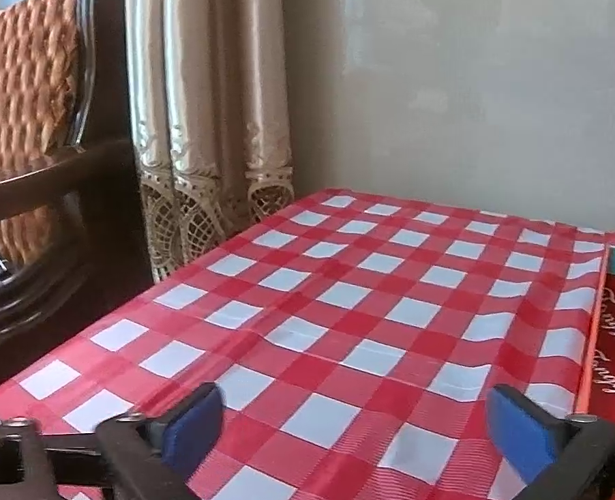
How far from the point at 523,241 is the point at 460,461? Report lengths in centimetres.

29.5cm

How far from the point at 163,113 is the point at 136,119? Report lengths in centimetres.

4.3cm

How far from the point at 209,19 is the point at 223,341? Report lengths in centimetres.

40.7cm

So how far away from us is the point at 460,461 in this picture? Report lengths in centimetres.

21.7cm

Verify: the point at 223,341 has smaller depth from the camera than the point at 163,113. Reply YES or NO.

YES

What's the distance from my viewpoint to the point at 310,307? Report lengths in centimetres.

36.0cm

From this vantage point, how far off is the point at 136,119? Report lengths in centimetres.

59.8cm

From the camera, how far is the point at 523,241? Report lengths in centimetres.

45.6cm

